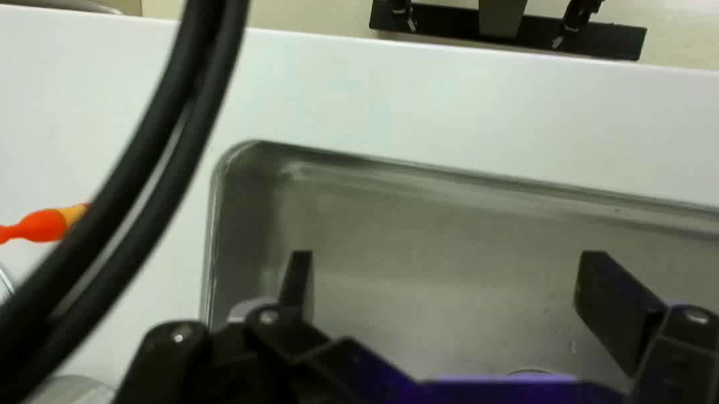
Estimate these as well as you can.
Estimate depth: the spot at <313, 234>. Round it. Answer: 24 in.
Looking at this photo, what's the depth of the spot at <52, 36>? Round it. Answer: 19 in.
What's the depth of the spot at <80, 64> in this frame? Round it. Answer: 19 in.
